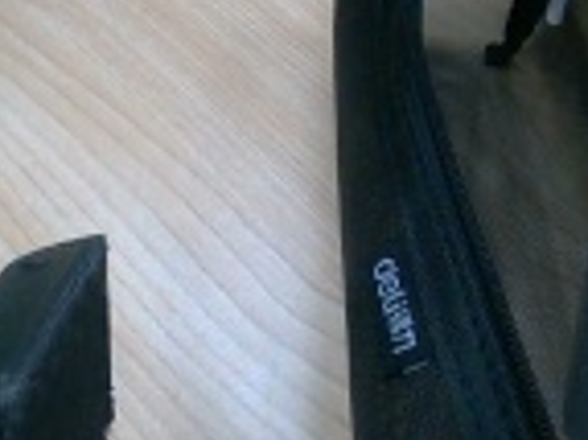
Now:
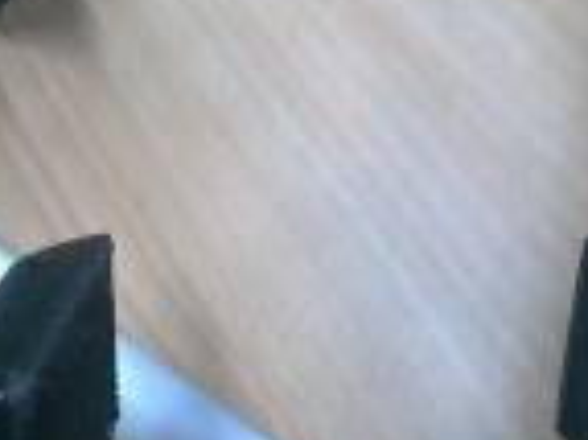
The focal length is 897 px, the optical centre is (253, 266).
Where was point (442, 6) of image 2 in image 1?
[165, 314]
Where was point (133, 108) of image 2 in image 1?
out of view
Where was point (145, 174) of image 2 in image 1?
out of view
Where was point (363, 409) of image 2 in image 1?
out of view
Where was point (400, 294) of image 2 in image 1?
out of view
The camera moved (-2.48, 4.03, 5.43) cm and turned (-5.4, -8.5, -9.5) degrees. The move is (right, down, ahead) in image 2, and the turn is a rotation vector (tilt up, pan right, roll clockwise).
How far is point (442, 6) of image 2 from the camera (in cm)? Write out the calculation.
Same point in image 1: (165, 314)
Lens distortion: small
With the camera's turn undone = (165, 314) rotated by (5.4, 8.5, 9.5) degrees = (298, 225)
Parallax in y = 225 − 6 = 219 px
Pixels from centre = 225 − 266 = -41 px
Depth = (focal length × move down − pixels from centre × move ahead) ÷ parallax = (897 × 4.03 − (-41) × 5.43) ÷ 219 = (3614.91 − (-222.63)) ÷ 219 = 3837.54 ÷ 219 = 17.5 cm
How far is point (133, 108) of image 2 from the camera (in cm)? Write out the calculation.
Same point in image 1: out of view, so can't triangulate
Estimated depth ≈ 16.1 cm
